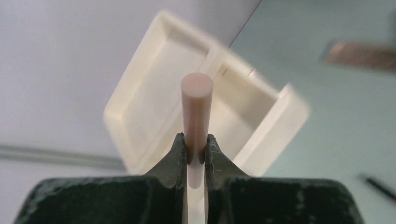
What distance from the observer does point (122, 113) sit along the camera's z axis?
1.558ft

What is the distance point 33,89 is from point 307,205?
594 mm

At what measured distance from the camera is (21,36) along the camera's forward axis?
408 mm

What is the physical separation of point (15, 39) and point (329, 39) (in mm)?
641

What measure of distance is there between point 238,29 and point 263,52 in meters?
0.138

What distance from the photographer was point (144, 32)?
511 mm

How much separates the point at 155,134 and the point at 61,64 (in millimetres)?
298

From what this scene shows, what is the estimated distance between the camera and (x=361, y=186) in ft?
1.087

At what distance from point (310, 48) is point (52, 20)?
21.55 inches

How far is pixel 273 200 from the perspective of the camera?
0.031m

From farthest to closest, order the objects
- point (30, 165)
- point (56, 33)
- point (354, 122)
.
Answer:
point (30, 165)
point (56, 33)
point (354, 122)

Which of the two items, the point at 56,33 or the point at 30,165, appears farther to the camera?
the point at 30,165

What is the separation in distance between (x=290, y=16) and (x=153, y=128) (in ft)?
1.433

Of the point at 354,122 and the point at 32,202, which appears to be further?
the point at 354,122

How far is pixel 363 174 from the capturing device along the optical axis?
334 mm

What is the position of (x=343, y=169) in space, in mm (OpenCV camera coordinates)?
(254, 102, 354)

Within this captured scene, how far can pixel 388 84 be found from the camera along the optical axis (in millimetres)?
342

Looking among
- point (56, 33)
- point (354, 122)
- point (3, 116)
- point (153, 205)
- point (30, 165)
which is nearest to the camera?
point (153, 205)

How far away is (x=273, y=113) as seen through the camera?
0.776 feet

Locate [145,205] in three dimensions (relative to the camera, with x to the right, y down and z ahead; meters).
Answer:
(-0.008, 0.014, 0.031)

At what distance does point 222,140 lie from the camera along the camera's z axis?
13.93 inches

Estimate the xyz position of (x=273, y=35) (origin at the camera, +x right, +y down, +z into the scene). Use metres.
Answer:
(0.197, -0.199, 0.532)

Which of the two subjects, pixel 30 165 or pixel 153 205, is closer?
pixel 153 205
